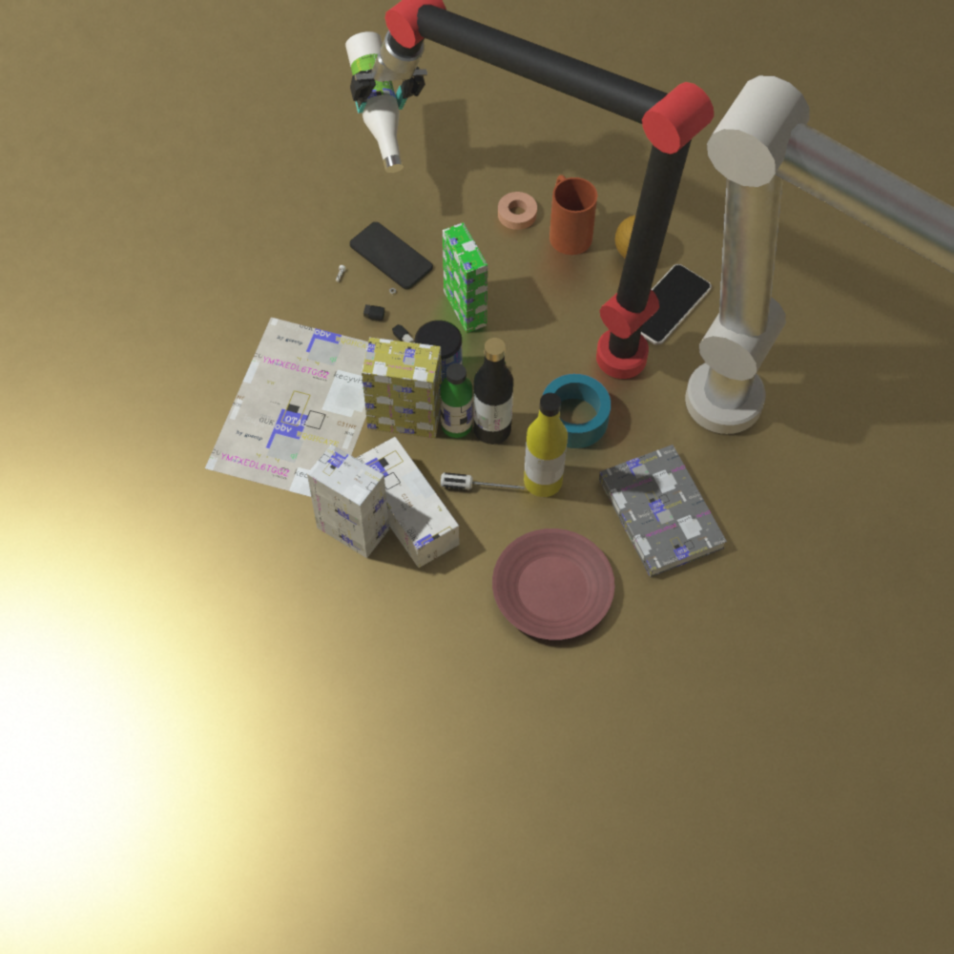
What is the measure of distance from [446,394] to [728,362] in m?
0.422

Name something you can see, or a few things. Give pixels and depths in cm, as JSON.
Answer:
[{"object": "plug", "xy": [374, 312], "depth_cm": 249.5}, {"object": "plate", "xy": [553, 584], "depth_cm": 227.5}]

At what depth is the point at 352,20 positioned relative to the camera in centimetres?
283.4

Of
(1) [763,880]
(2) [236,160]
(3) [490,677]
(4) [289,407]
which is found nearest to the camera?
(1) [763,880]

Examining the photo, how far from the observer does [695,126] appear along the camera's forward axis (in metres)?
1.934

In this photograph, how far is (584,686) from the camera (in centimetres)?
220.1

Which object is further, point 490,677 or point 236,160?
point 236,160

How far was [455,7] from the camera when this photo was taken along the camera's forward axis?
9.356 ft

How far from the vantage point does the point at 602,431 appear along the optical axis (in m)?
2.387

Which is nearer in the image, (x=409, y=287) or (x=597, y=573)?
(x=597, y=573)

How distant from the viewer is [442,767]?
214.1cm

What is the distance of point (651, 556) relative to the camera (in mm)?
2276

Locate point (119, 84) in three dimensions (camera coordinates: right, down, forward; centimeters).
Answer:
(-64.5, -70.9, 275.4)

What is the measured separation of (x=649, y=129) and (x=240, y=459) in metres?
0.838

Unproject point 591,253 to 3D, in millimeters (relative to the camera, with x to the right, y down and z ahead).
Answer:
(193, -378, 2577)

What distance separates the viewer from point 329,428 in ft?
7.896

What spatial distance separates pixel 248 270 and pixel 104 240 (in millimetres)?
255

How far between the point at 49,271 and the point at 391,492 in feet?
2.445
